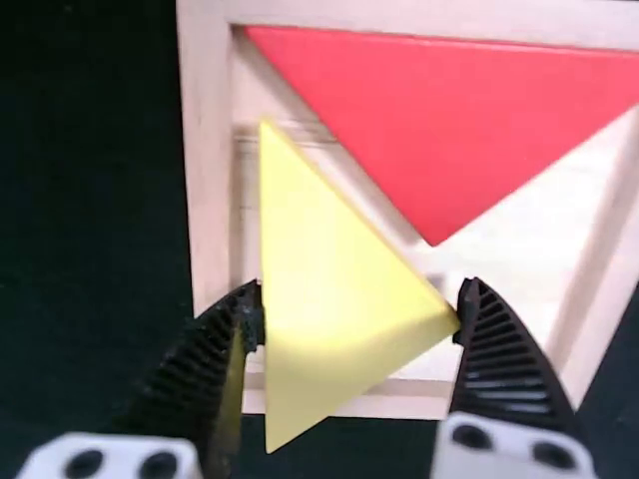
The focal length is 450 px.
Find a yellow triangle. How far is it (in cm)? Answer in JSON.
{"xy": [329, 330], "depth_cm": 12.2}
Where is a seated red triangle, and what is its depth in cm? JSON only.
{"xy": [439, 111], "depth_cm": 11.4}
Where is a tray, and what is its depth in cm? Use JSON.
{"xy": [205, 150], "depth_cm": 11.6}
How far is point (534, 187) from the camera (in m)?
0.130
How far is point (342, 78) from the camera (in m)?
0.109
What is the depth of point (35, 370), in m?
0.152
